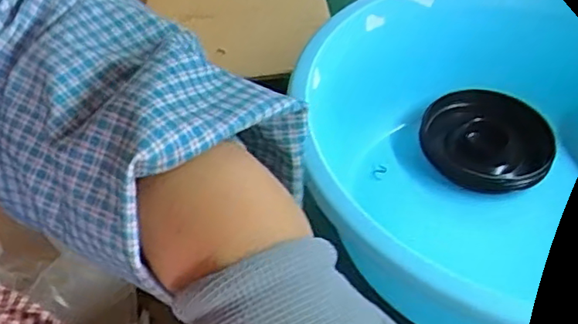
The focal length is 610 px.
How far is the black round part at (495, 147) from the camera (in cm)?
61.2
